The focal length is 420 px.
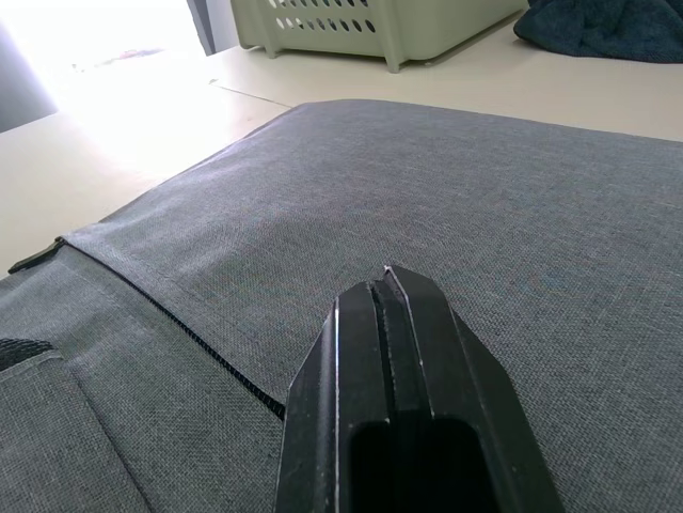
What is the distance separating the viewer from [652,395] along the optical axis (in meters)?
0.080

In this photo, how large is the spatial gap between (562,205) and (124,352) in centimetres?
13.8

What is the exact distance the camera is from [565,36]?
361 millimetres

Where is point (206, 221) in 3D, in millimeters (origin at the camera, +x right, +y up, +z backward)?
(-54, 14, -166)

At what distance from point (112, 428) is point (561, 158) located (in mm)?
163

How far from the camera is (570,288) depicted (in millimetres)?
107

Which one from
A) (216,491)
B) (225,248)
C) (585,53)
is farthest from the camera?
(585,53)

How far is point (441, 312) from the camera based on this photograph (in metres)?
0.070

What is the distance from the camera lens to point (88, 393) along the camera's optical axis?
0.351ft

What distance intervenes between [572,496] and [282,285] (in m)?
0.083

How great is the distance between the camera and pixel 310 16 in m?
0.467

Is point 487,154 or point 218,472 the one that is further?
point 487,154

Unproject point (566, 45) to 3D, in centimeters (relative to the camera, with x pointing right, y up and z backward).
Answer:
(19.4, 18.3, -35.9)

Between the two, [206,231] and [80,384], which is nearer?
[80,384]

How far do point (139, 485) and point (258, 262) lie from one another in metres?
0.069

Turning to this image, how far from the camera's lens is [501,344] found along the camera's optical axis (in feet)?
0.308

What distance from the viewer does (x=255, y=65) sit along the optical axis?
527 millimetres

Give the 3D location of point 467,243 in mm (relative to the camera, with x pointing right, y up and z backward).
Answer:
(38, 4, -125)

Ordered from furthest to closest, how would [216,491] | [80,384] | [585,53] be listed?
[585,53], [80,384], [216,491]

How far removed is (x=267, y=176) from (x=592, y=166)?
0.416ft

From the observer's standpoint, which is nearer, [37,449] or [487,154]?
[37,449]

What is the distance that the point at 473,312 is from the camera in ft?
0.336

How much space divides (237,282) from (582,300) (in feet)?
0.312
